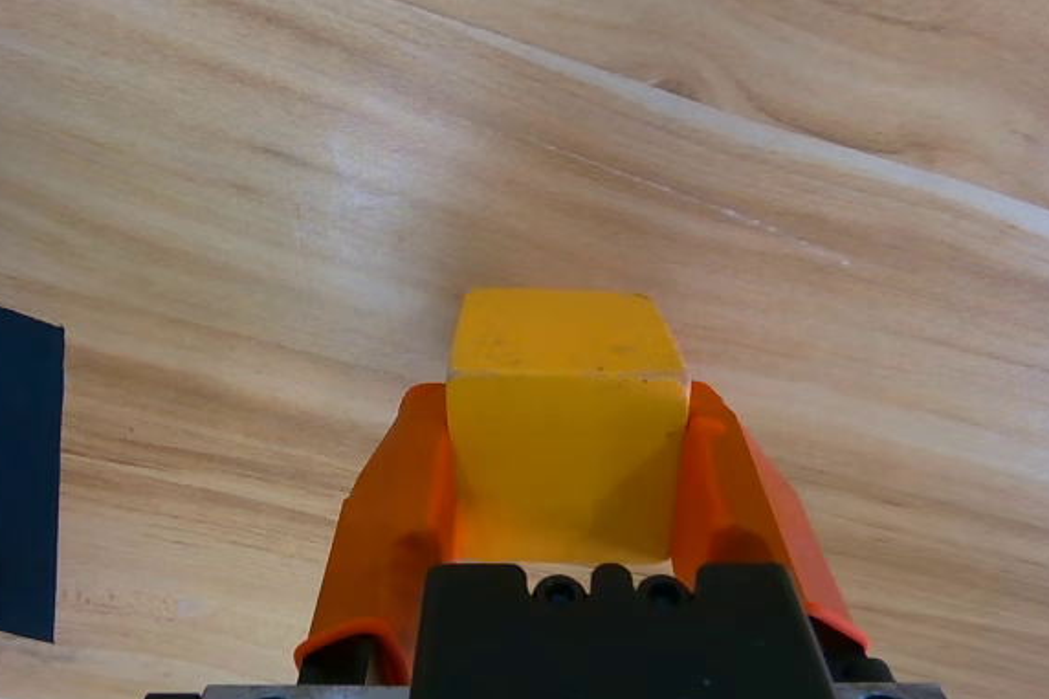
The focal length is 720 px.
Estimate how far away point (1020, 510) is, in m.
0.194
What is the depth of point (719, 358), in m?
0.171
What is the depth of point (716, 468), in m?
0.112
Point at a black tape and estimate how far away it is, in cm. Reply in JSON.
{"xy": [10, 353], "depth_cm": 16.6}
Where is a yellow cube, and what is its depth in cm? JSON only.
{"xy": [569, 380], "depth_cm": 11.9}
